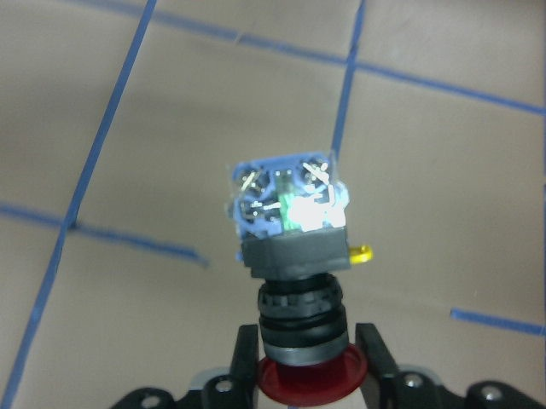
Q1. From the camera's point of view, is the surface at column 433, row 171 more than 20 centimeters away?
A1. yes

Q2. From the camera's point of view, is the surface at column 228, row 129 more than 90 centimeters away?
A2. no

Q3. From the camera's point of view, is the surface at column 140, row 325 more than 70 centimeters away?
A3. no

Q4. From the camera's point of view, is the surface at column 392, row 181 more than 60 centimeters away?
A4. no

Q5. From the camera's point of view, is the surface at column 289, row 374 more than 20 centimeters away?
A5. no

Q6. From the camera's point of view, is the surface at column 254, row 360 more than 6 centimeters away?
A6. yes

